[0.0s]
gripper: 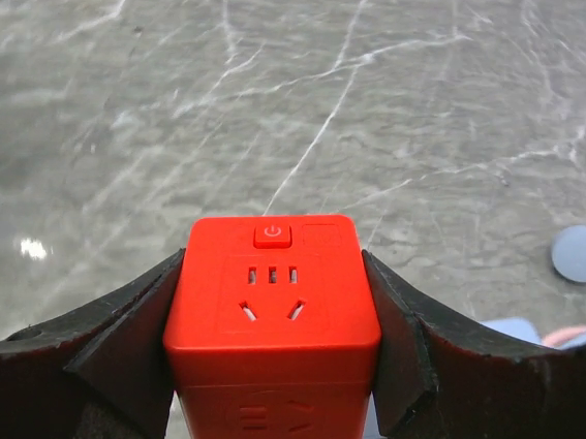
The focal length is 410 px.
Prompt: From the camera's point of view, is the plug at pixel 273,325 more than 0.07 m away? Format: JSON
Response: {"result": true}

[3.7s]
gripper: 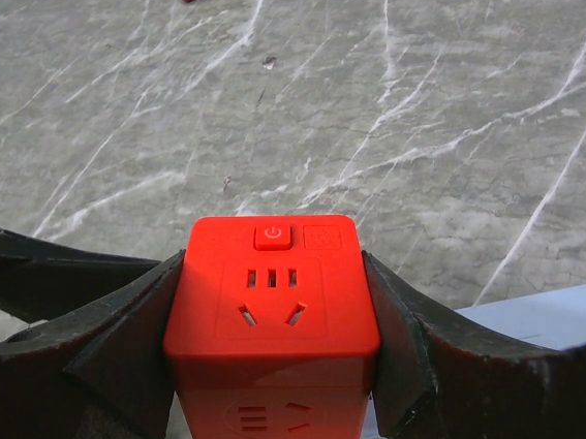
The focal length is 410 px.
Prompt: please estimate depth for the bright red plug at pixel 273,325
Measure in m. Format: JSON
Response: {"result_m": 0.112}

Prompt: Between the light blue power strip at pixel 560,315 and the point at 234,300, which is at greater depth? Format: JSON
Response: {"result": "light blue power strip at pixel 560,315"}

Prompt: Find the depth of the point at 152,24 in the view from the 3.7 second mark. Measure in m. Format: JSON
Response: {"result_m": 0.375}

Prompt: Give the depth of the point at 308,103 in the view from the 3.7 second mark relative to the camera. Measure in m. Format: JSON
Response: {"result_m": 0.285}

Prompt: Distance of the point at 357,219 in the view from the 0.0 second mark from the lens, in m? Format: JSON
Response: {"result_m": 0.295}

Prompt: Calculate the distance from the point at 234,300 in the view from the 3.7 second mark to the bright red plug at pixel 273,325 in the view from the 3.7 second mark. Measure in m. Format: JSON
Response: {"result_m": 0.014}

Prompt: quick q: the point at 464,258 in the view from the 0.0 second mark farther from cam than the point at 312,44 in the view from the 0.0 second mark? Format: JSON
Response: {"result": false}

